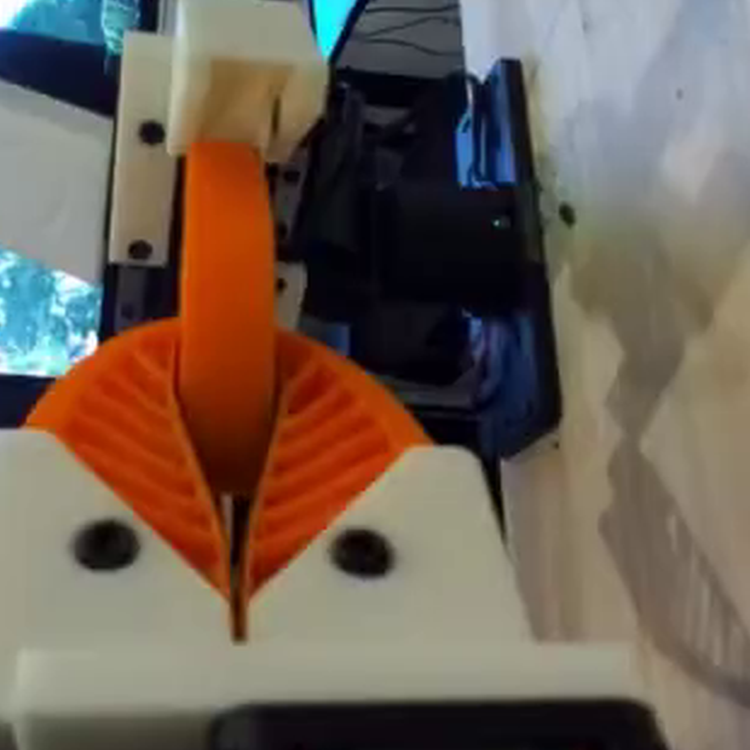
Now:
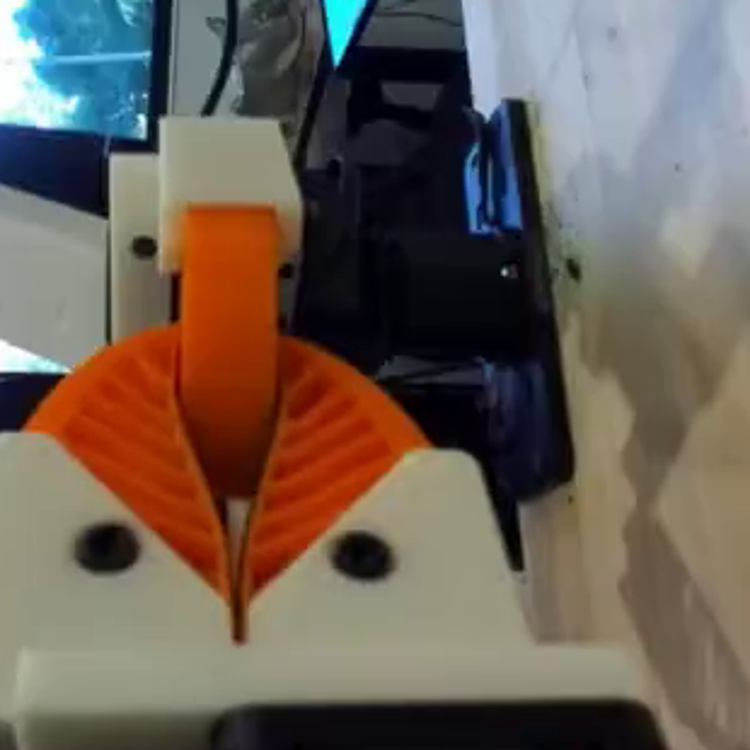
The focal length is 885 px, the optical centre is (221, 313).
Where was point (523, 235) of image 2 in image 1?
[516, 189]
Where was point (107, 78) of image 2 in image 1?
hidden
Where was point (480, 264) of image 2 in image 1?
[473, 211]
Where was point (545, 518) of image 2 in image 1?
[527, 467]
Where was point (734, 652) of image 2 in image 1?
[727, 574]
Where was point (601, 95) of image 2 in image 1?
[600, 41]
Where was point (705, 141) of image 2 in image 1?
[709, 65]
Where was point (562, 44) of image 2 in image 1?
out of view
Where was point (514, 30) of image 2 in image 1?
out of view
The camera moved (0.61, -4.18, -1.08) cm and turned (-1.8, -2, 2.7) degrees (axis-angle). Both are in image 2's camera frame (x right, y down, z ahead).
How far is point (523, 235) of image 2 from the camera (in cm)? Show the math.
Same point in image 1: (516, 189)
Lens distortion: small
Corrected for the turn = (516, 189) rotated by (1.8, 2, -2.7) degrees = (545, 144)
Parallax in y = 144 - 235 = -91 px
Pixels from centre = 144 - 313 = -169 px
Depth = (focal length · move down - pixels from centre · move ahead) / parallax = (885 · (-4.18) - (-169) · (-1.08)) / (-91) = (-3699.3 - 182.52) / (-91) = -3881.82 / (-91) = 42.7 cm
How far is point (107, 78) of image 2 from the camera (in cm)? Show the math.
Same point in image 1: hidden, so can't triangulate
Depth ≈ 294.1 cm
